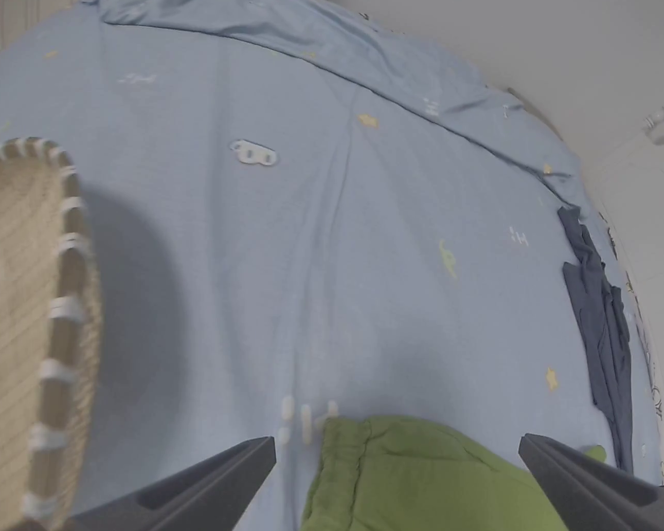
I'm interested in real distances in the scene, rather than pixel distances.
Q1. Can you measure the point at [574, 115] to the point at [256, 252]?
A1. Roughly 1.783 m in a straight line.

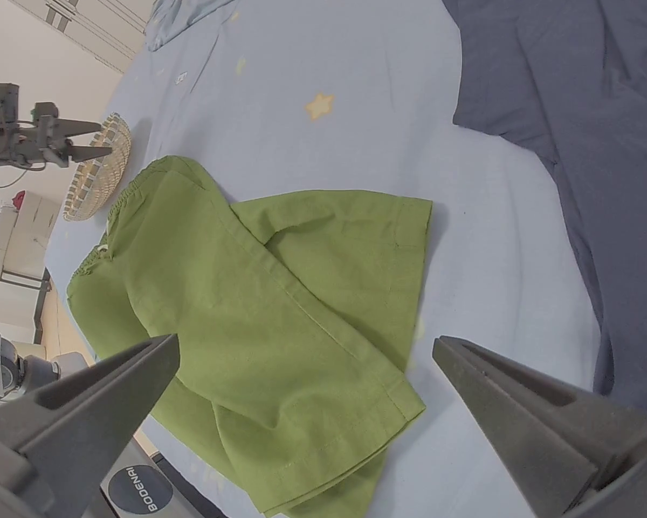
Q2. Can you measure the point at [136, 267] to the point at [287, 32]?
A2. Roughly 0.394 m in a straight line.

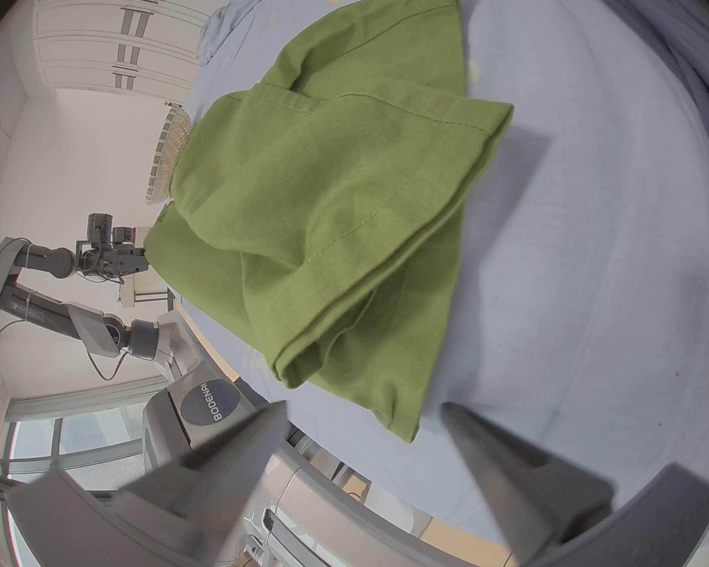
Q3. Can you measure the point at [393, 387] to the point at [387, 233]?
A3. Roughly 0.059 m in a straight line.

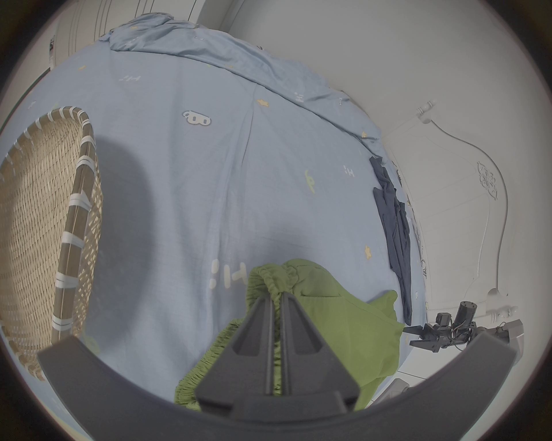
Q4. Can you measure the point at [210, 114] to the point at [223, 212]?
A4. Roughly 0.192 m in a straight line.

